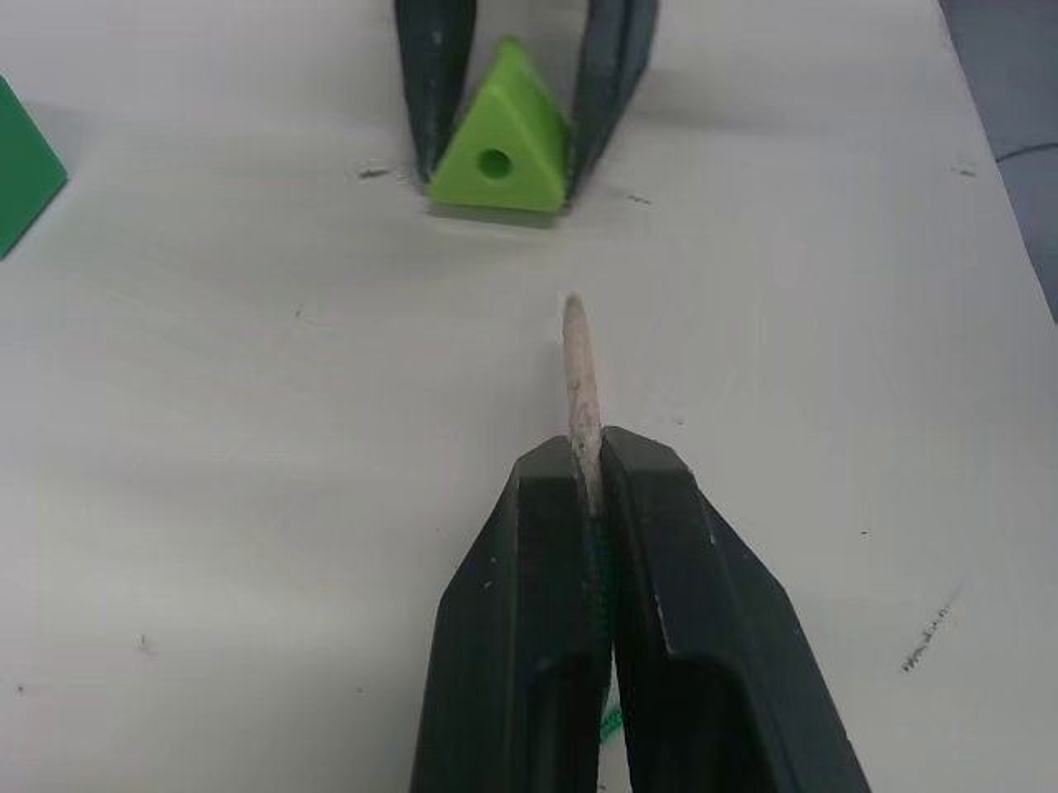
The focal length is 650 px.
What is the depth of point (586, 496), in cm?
7.6
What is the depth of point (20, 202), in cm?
14.4
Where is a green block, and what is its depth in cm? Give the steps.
Position in the image: (505, 156)
Edges: (466, 116), (564, 165)
Apparent span = sqrt((564 - 466)^2 + (165 - 116)^2) = 110 px
Physical span ≈ 2.4 cm
Depth = focal length * physical span / apparent span = 650 * 2.4 / 110 = 14.2 cm
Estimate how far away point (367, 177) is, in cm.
16.3
